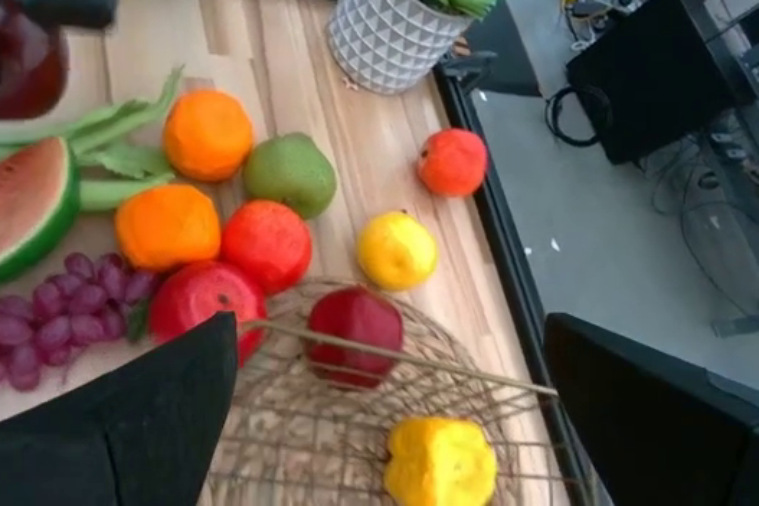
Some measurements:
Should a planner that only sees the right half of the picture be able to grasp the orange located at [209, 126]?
no

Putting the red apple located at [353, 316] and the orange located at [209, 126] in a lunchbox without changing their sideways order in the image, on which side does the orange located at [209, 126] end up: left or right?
left

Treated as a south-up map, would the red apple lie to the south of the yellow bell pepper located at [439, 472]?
yes

